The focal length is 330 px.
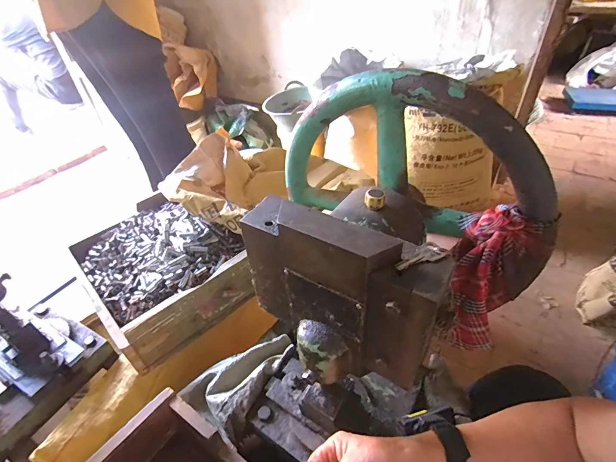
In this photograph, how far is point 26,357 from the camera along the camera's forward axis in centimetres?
58.9

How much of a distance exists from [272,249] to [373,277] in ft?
0.37

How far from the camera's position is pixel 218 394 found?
539 mm

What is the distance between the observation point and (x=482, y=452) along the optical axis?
377 mm

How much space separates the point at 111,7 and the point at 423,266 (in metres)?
1.10

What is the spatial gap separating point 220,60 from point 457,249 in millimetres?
2173

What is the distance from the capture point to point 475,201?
4.539ft

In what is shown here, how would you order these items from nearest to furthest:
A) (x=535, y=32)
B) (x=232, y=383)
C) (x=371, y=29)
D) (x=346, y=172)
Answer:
(x=232, y=383) < (x=346, y=172) < (x=535, y=32) < (x=371, y=29)

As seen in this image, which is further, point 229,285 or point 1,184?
point 1,184

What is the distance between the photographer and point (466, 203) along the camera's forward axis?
4.565ft

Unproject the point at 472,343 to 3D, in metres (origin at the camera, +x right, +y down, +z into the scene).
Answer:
(0.208, 0.142, 0.421)

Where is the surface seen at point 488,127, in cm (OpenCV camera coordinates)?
(17.0, -9.7, 31.4)

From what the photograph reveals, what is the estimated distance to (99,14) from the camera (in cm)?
90.7

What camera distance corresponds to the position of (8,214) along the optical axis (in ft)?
6.23

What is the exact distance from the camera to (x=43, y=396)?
0.57 meters

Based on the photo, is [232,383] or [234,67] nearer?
[232,383]

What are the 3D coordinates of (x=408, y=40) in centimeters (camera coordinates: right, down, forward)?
(46.4, -88.0, 154.2)

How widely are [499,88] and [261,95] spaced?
1.43m

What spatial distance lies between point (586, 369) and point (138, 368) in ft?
3.91

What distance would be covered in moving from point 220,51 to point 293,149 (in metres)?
2.01

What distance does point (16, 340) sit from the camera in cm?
58.6

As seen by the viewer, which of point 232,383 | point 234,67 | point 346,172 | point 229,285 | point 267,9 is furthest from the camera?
point 234,67

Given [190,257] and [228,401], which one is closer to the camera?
[228,401]
